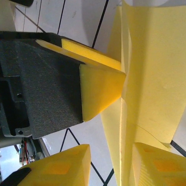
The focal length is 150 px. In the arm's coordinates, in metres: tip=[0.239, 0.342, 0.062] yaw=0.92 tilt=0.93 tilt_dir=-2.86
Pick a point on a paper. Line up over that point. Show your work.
Paper: pixel (165, 57)
Where the gripper would land: (154, 136)
Gap right in the picture ≈ 0.014 m
Gap up in the picture ≈ 0.063 m
Picture right, in the arm's axes = (cos(yaw), sin(yaw)) = (cos(0.92), sin(0.92)) = (0.606, 0.796)
Picture up, in the arm's axes = (-sin(yaw), cos(yaw)) = (-0.796, 0.606)
Move = gap right · picture right + gap up · picture up = 0.014 · (0.606, 0.796) + 0.063 · (-0.796, 0.606) = (-0.042, 0.049) m
New position = tip + move = (0.239, 0.342) + (-0.042, 0.049) = (0.197, 0.391) m
Distance to move = √((-0.042)² + 0.049²) = 0.065 m
Lined up already (within 0.02 m)? 0.065 ≥ 0.02, so no
